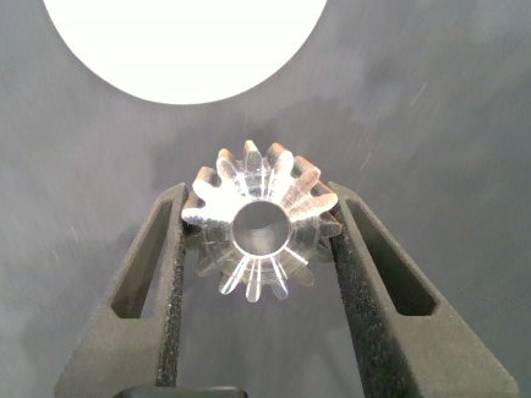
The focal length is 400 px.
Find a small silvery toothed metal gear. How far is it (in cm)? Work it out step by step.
Pixel: (259, 202)
Edge pixels: (220, 272), (307, 161)
Size in the image = √((307 - 220)² + (272 - 161)²) = 141 px
True size ≈ 3.7 cm
Distance = focal length · true size / size in the image = 400 · 3.7 / 141 = 10.5 cm
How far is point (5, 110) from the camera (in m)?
0.20
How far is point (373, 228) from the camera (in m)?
0.10
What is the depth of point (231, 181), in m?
0.10
